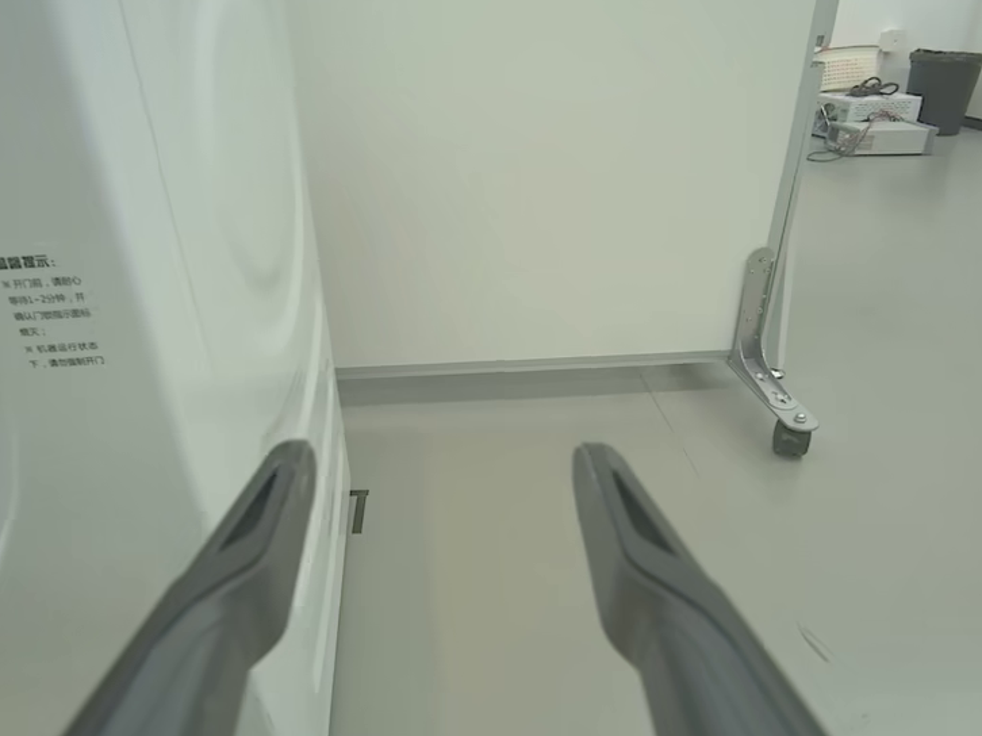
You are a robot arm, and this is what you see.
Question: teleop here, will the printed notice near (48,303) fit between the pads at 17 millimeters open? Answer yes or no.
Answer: no

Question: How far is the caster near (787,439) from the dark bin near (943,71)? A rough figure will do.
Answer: around 3570 millimeters

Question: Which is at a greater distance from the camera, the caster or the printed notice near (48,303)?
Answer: the caster

